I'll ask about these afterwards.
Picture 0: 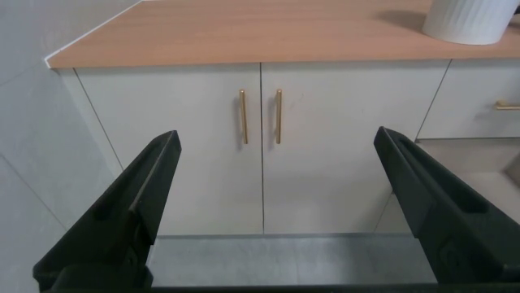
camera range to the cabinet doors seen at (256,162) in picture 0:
74.9 cm
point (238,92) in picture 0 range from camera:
60.3 cm
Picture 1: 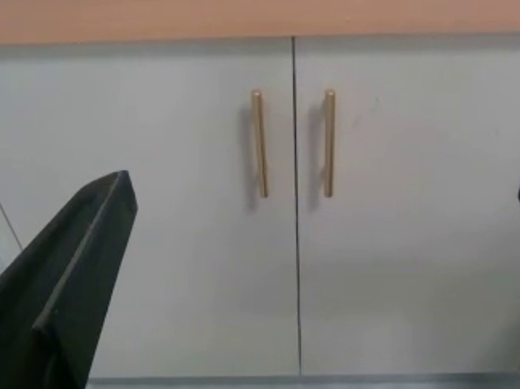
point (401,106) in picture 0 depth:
63.0 cm
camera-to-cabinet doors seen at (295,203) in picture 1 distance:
70.9 cm
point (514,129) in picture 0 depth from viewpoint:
70.0 cm
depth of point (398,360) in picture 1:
93.3 cm
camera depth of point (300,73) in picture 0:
57.0 cm
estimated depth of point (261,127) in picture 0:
66.7 cm
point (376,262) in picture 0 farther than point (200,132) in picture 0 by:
32.9 cm
